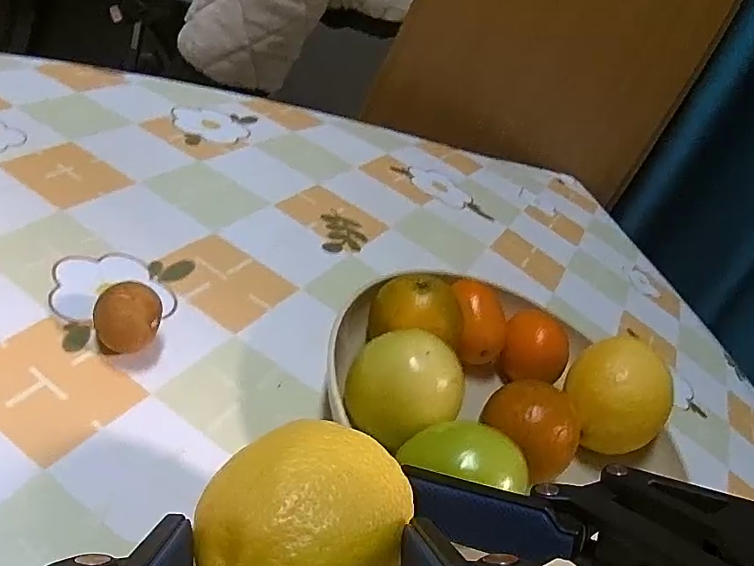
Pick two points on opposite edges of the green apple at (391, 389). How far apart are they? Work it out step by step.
Physical span ≈ 4.7 cm
Edges: (348, 414), (455, 355)
Apparent span = sqrt((455 - 348)^2 + (414 - 355)^2) = 122 px
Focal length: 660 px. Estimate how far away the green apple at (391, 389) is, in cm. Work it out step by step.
Distance = focal length * physical span / apparent span = 660 * 4.7 / 122 = 25.4 cm
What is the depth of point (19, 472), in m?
0.20
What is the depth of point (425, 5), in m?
0.61
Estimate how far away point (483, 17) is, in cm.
59.9
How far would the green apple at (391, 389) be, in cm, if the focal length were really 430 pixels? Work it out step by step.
Distance = focal length * physical span / apparent span = 430 * 4.7 / 122 = 16.6 cm
